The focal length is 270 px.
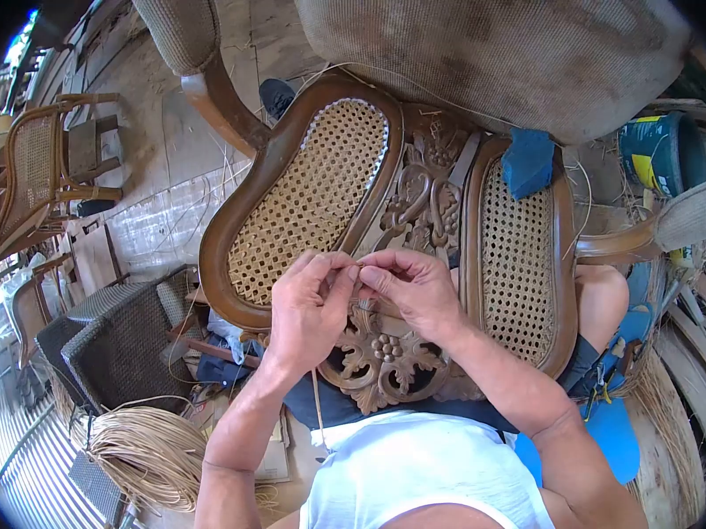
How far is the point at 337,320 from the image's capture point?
265mm

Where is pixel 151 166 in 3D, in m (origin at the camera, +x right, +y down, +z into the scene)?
(-0.782, -0.395, 0.791)

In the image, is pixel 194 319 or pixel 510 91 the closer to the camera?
pixel 510 91

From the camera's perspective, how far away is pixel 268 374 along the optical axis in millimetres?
254

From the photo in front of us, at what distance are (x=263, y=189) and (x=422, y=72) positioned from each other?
0.301m

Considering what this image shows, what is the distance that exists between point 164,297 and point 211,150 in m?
0.689

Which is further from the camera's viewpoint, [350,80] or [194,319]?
[194,319]

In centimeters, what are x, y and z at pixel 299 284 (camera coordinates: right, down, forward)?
(-5.0, 1.8, 25.0)

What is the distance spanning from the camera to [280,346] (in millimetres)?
252

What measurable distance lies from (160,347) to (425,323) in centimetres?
91.4

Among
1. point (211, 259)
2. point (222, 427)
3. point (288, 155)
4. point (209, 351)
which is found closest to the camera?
point (222, 427)

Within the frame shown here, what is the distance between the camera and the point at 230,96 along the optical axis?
261mm

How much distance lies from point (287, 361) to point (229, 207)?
0.221 meters

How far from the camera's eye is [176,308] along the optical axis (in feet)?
3.383

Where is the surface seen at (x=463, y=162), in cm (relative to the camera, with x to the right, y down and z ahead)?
(18.8, -17.6, 41.5)

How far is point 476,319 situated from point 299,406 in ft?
1.078

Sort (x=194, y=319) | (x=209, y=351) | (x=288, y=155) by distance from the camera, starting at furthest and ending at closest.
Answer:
(x=194, y=319), (x=209, y=351), (x=288, y=155)

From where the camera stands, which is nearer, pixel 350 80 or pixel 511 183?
pixel 511 183

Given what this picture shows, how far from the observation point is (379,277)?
0.292 metres

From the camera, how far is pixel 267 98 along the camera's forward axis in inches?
24.34

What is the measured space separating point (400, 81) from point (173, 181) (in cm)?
85.9

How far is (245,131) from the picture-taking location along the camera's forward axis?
0.311 metres

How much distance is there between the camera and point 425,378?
44.0 centimetres
